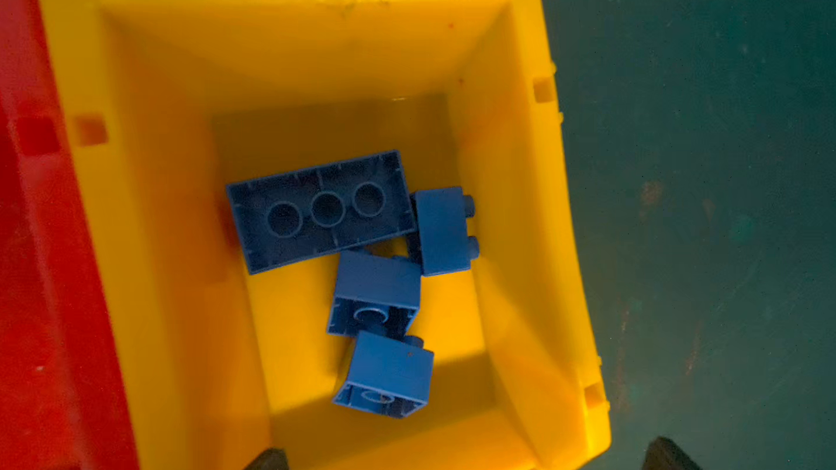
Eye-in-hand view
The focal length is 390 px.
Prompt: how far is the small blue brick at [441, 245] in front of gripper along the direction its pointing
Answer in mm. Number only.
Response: 74

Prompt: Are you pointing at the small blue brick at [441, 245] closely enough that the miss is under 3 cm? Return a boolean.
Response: True

